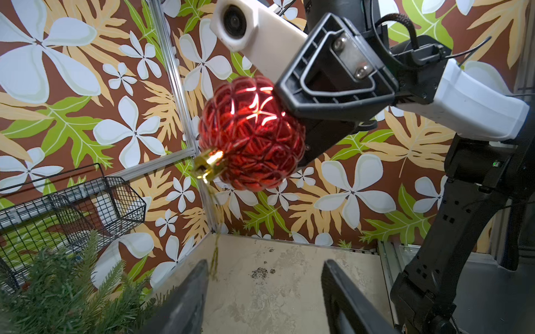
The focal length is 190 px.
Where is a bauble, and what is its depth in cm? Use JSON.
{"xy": [251, 132], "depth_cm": 7.6}
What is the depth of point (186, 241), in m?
0.826
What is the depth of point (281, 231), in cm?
82.9
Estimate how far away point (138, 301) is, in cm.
23.2
